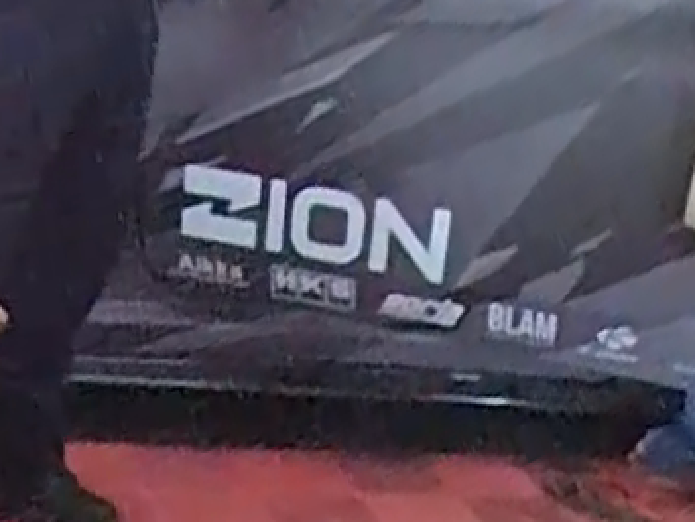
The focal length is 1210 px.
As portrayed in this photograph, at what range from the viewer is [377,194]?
2036 mm

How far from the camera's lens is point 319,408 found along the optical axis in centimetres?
235.7

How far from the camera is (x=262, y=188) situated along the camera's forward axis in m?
2.135

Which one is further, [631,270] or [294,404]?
[294,404]

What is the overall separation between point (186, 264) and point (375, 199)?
38.8cm

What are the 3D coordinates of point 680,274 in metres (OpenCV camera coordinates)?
(0.520, 0.021, 1.902)

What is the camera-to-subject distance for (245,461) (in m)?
2.156

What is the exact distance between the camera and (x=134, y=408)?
228.0 cm

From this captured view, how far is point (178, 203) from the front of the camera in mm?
2150

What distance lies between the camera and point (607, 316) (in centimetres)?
196.9

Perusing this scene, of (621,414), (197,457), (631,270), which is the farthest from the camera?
(621,414)

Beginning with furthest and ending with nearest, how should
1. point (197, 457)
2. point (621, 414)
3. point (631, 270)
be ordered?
1. point (621, 414)
2. point (197, 457)
3. point (631, 270)

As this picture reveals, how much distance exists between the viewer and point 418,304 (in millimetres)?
2081

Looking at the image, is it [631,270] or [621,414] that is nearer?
[631,270]

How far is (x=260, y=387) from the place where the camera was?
7.537ft

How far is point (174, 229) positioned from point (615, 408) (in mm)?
933

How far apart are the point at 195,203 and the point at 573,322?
683mm

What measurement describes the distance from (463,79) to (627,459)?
0.820 m

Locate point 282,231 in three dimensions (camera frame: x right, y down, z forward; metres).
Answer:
(-0.115, -0.052, 2.155)

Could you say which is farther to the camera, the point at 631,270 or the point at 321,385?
the point at 321,385

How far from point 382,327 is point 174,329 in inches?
15.13

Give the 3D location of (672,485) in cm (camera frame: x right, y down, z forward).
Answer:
(61.7, 42.7, 231.8)

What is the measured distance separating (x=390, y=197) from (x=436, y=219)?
0.091m
